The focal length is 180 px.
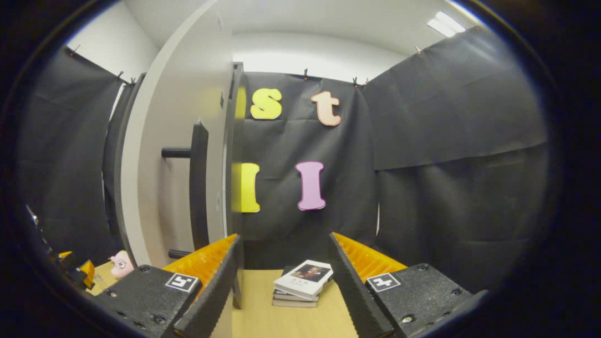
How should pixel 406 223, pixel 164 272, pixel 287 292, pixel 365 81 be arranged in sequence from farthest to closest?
1. pixel 365 81
2. pixel 406 223
3. pixel 287 292
4. pixel 164 272

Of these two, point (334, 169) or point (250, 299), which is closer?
point (250, 299)

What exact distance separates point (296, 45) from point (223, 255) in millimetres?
1466

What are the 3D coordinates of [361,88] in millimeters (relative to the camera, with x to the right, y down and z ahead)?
(404, -578, 983)

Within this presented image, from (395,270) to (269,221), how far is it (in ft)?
2.735

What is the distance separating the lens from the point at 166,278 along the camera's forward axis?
0.177 feet

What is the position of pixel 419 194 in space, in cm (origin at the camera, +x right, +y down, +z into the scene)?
(54.9, 12.9, 67.7)

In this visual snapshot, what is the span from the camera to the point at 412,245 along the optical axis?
66.9 cm

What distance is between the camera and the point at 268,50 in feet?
3.292

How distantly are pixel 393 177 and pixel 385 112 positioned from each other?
0.389 meters

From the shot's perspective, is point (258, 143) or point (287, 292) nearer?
point (287, 292)

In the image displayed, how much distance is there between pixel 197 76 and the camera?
0.665ft

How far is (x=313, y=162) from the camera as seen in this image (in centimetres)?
90.4

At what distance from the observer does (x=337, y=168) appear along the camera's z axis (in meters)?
0.914

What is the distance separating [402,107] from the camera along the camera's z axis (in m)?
0.732

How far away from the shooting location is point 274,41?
3.364ft

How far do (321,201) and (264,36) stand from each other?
1.443 metres
